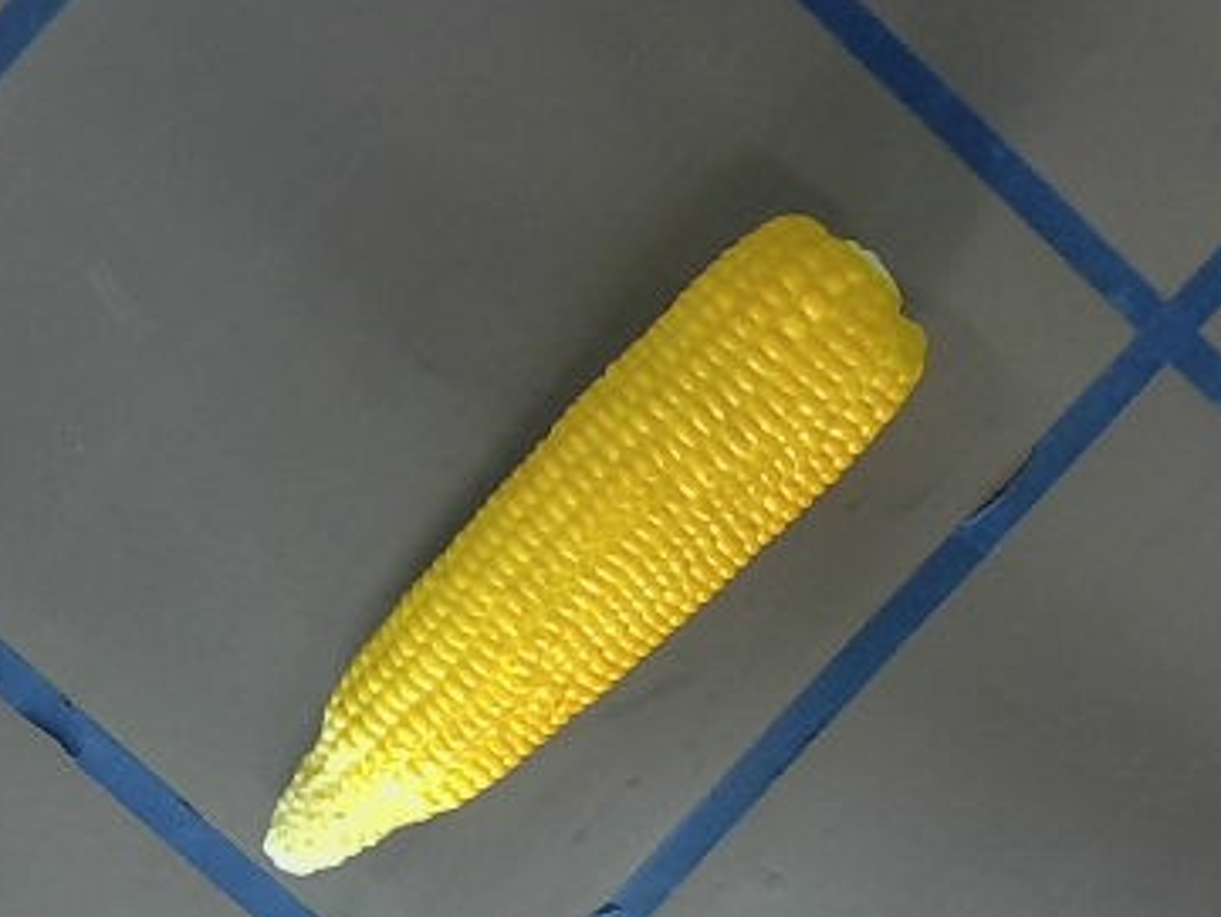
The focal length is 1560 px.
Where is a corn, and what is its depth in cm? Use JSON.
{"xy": [782, 360], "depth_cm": 31.7}
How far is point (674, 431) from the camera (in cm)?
32.0
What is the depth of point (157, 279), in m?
0.36
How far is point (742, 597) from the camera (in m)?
0.37
